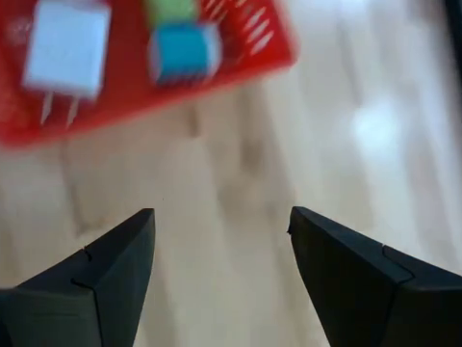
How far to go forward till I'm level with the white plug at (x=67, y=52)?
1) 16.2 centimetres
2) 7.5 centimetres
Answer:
2)
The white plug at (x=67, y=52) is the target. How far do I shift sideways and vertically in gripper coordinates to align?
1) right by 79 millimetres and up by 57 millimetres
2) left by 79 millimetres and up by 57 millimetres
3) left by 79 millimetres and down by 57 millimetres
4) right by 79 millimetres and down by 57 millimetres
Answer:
2)
